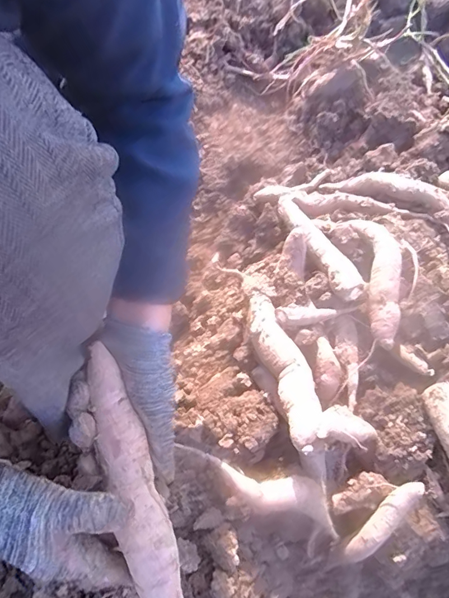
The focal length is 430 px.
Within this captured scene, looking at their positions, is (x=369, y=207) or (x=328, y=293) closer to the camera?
(x=328, y=293)

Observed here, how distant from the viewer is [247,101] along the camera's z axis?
0.899m

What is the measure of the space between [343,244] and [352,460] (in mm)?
264

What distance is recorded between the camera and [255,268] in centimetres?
61.5

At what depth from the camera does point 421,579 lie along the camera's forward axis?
21.19 inches

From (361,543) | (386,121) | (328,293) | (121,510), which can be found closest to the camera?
(121,510)

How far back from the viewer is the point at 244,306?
1.908 ft

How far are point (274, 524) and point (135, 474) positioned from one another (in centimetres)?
23.0

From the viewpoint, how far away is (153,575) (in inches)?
12.38

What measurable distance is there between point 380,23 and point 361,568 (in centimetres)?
109.1

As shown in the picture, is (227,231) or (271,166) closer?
(227,231)

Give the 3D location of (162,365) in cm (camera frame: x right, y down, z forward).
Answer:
(-5.2, 5.6, 36.4)

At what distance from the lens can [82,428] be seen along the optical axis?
340mm

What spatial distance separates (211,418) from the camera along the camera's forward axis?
1.646 ft

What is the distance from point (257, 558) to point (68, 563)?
0.238 meters

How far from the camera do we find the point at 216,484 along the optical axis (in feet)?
1.550

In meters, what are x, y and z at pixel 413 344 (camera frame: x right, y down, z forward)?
(0.223, 0.053, 0.510)

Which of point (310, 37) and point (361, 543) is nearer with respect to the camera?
point (361, 543)

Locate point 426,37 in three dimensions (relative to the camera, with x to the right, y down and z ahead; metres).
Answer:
(0.450, -0.584, 0.952)

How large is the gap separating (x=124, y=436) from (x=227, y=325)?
0.847ft

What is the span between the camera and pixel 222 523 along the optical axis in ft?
1.507

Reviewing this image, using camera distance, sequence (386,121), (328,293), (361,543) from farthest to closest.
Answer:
(386,121) → (328,293) → (361,543)

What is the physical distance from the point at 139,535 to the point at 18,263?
24.8 cm
